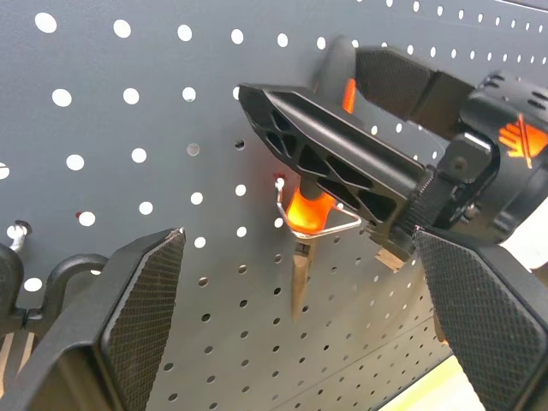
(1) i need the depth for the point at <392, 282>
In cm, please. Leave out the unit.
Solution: 28.2
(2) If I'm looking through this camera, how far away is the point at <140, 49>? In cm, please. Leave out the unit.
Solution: 12.7
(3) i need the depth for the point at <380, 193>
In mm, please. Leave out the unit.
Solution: 114
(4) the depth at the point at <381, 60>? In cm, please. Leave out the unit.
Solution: 16.0
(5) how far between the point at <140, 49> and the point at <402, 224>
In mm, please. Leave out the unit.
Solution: 116
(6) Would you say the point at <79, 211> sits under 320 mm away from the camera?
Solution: yes
